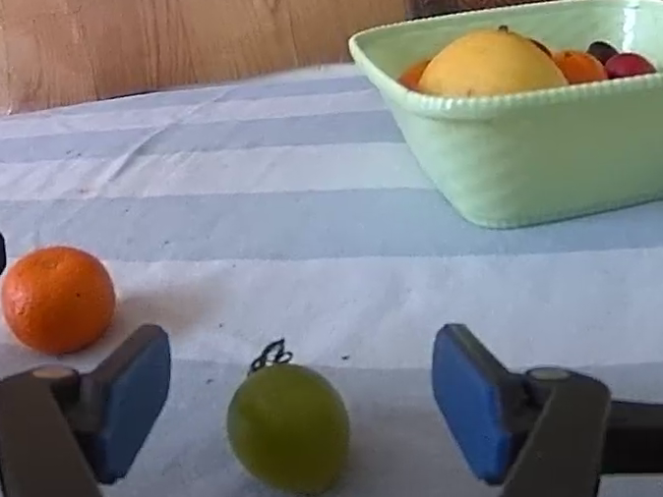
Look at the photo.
I'm curious how wide the small green round fruit @ [284, 412] is. Round it.
Around 3 cm
Depth to the small green round fruit @ [284, 412], please. Round it.
Around 16 cm
The pale green bowl @ [569, 150] — depth? Round it.
Around 24 cm
Give an estimate of the distance between the pale green bowl @ [569, 150] and the small green round fruit @ [284, 412]. Round it.
Around 14 cm
